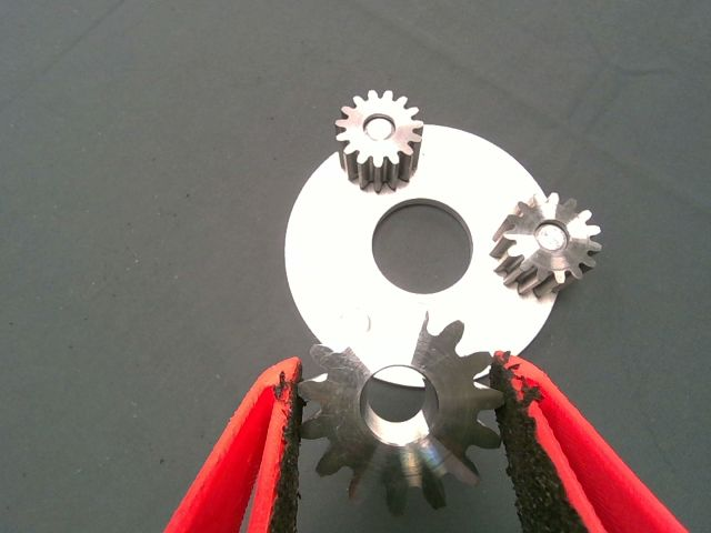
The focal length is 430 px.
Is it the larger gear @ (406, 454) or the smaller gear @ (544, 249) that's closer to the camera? The larger gear.
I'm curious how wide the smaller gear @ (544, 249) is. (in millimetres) Approx. 49 millimetres.
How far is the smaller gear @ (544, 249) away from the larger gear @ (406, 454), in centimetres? Approx. 13.4 centimetres.
